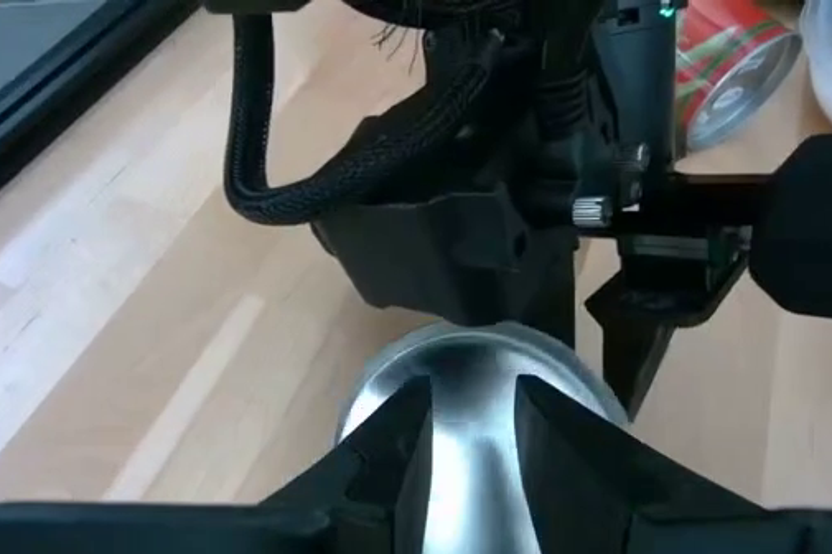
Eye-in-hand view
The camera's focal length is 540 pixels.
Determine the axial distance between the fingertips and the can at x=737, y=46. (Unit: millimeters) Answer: 192 millimeters
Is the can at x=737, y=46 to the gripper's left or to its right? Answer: right
